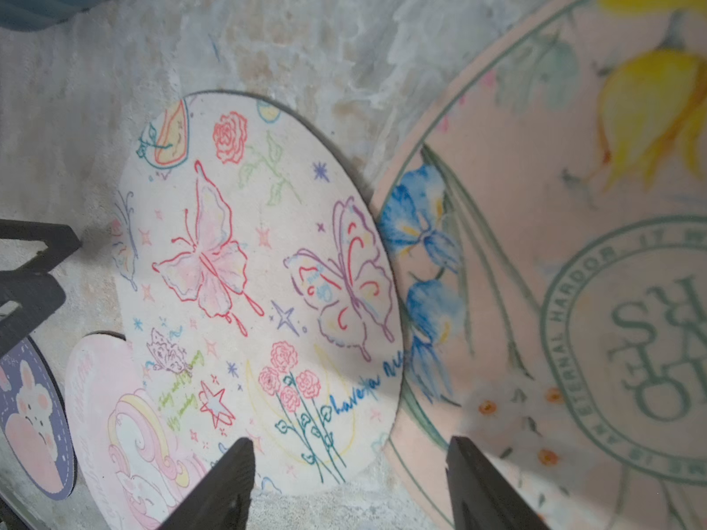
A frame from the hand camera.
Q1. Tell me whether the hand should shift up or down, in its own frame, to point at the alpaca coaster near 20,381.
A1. Down.

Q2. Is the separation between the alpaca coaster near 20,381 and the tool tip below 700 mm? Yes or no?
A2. Yes.

